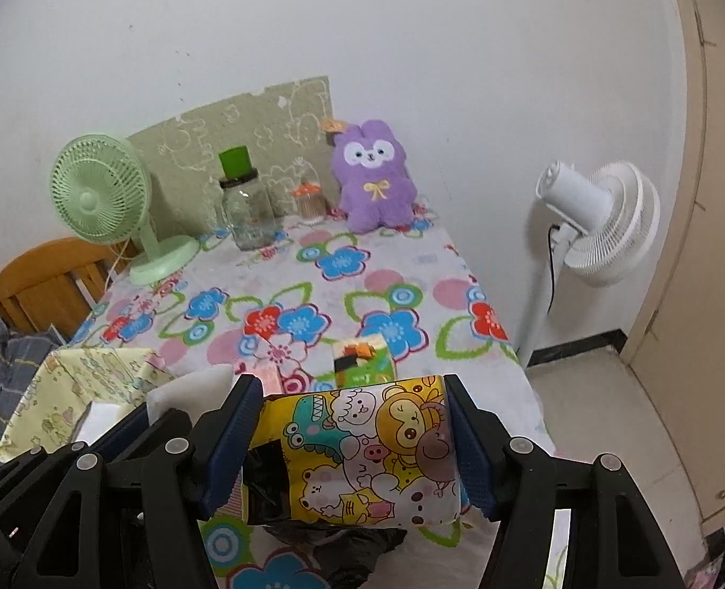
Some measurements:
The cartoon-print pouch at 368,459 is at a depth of 0.093 metres.
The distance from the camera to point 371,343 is 0.323 metres.
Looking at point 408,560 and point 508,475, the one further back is point 408,560.
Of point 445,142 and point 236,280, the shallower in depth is point 236,280.
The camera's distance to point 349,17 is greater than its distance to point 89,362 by 0.196 metres.
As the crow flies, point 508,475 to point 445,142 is 0.673 metres.
